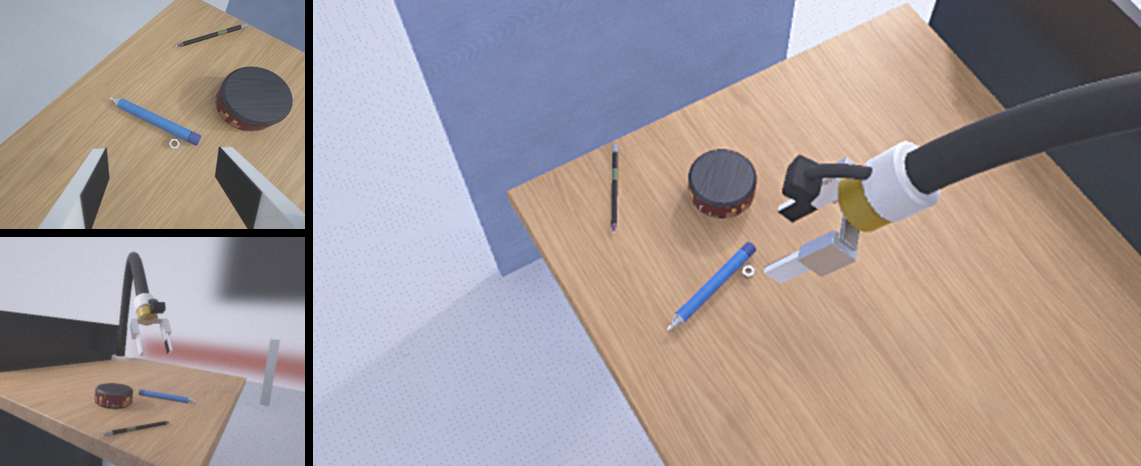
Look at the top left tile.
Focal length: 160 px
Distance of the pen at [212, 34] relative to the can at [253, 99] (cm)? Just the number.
14.3
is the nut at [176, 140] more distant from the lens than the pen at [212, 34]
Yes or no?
No.
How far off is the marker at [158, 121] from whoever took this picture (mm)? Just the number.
218
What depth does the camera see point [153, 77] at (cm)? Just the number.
26.2
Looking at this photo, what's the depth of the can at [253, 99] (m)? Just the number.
0.195
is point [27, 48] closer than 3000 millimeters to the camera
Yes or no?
Yes.
